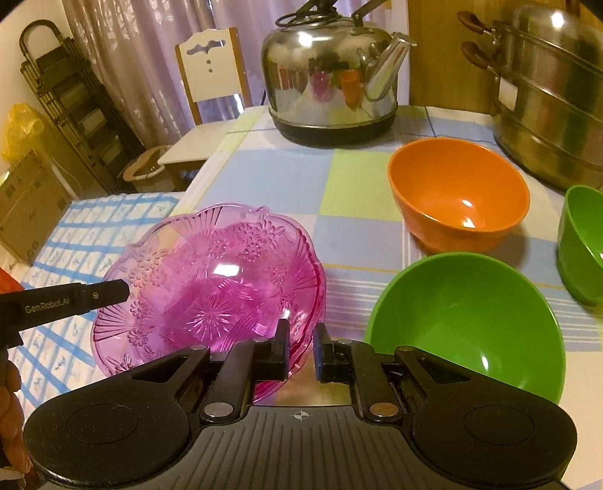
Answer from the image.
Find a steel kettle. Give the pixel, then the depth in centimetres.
(332, 72), 32 centimeters
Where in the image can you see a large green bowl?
(467, 320)
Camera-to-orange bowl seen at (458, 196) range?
29 centimeters
